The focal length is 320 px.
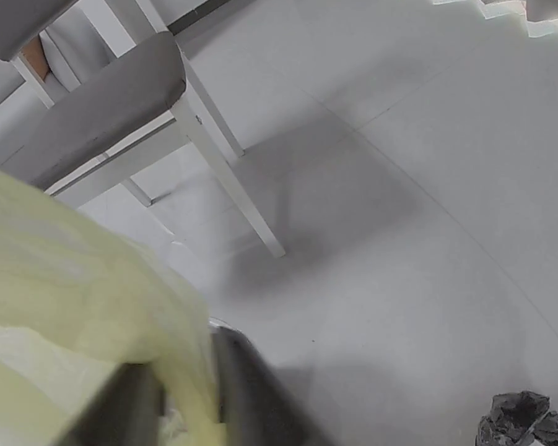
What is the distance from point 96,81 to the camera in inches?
20.53

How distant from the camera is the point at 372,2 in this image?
1173 millimetres

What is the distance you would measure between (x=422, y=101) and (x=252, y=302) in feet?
2.08

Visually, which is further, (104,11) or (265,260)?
(104,11)

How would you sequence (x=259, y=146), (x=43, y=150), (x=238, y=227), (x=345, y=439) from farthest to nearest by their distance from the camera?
(x=259, y=146)
(x=238, y=227)
(x=345, y=439)
(x=43, y=150)

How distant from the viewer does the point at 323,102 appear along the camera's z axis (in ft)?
3.04

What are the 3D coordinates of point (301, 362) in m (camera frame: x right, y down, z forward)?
(0.047, 0.243, 0.565)

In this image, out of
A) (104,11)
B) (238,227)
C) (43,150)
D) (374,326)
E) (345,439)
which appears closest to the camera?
(43,150)

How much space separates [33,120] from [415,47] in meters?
1.70

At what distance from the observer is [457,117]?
718mm

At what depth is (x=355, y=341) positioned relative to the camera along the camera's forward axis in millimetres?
556

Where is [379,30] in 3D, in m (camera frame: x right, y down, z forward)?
(0.392, -0.653, 1.028)

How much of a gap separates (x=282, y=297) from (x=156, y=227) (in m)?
0.45

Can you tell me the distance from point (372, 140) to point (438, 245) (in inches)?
12.26

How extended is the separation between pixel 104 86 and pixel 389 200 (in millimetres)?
603

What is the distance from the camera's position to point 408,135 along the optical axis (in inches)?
29.40

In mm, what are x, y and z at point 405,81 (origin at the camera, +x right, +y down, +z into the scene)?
(370, -373, 847)

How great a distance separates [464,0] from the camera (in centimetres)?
94.7

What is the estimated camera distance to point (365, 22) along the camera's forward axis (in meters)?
1.10

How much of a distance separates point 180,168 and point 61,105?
485 millimetres

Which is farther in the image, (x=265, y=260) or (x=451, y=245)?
(x=265, y=260)

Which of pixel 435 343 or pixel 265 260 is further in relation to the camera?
pixel 265 260

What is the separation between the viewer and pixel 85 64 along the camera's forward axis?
1224mm
